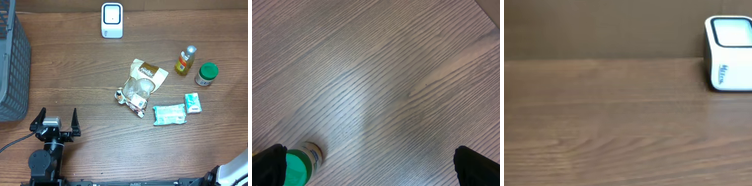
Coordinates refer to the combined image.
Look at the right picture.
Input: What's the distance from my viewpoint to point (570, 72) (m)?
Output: 0.577
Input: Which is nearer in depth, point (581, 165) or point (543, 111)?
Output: point (581, 165)
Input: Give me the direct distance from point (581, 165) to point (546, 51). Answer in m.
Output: 0.334
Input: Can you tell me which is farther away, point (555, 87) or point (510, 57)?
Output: point (510, 57)
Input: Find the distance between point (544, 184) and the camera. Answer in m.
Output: 0.336
